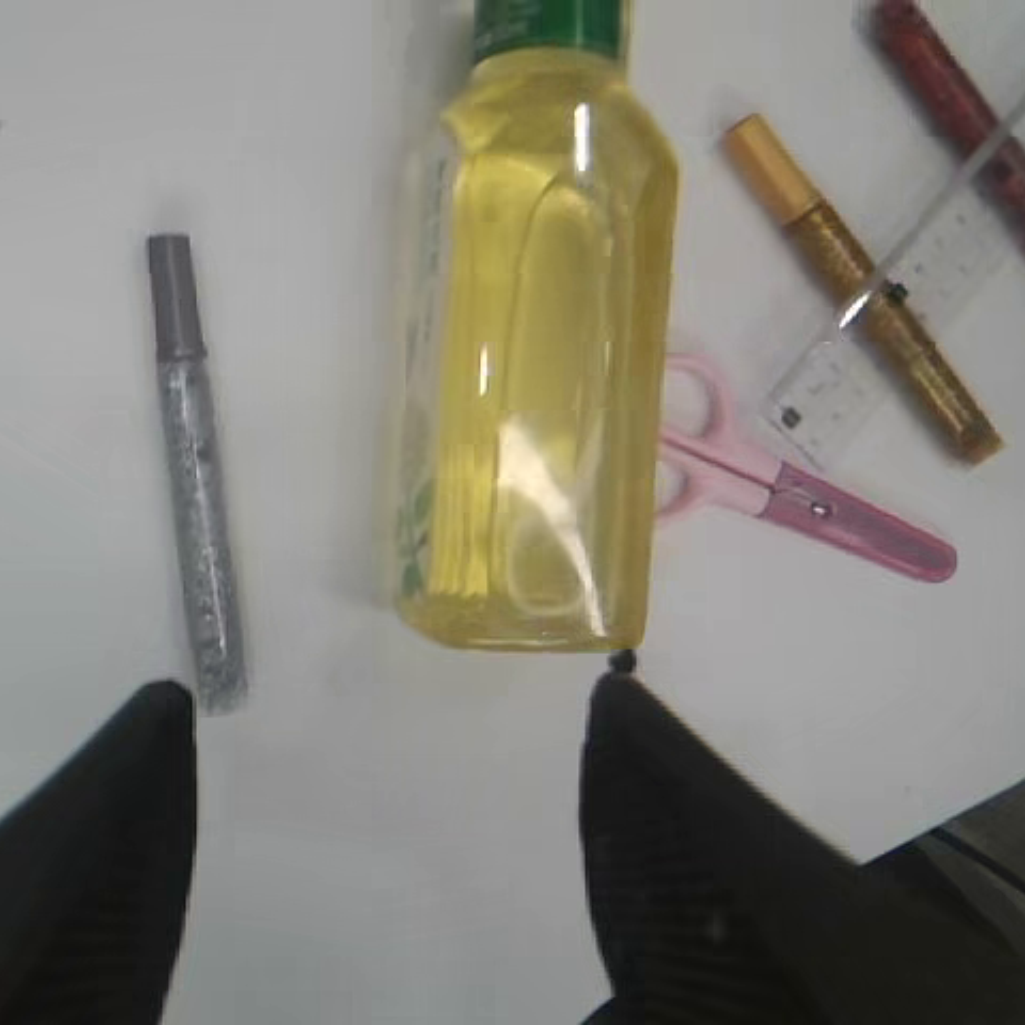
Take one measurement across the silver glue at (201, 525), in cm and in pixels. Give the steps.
Physical span ≈ 12.9 cm
Endpoints: (166, 232), (224, 709)
Apparent span = √((224 − 166)² + (709 − 232)²) = 481 px
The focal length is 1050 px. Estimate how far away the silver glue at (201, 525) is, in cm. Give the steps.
Depth = focal length × physical span / apparent span = 1050 × 12.9 / 481 = 28.2 cm
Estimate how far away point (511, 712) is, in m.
0.310
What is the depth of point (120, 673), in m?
0.291
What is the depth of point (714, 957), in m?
0.081
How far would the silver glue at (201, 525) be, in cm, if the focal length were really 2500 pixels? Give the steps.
Depth = focal length × physical span / apparent span = 2500 × 12.9 / 481 = 67.0 cm
